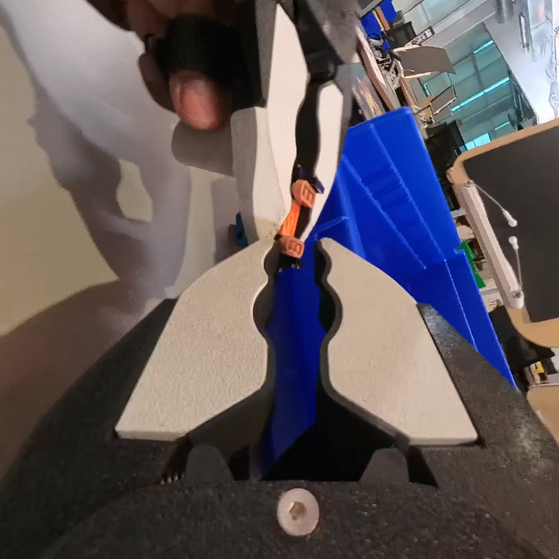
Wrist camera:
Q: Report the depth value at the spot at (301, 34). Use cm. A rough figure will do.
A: approx. 15 cm
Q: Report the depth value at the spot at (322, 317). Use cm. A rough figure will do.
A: approx. 11 cm
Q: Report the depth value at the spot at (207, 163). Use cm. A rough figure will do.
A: approx. 15 cm
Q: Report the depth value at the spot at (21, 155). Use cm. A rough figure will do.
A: approx. 17 cm
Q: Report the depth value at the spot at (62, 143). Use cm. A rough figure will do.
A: approx. 19 cm
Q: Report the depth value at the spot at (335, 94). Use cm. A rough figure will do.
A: approx. 18 cm
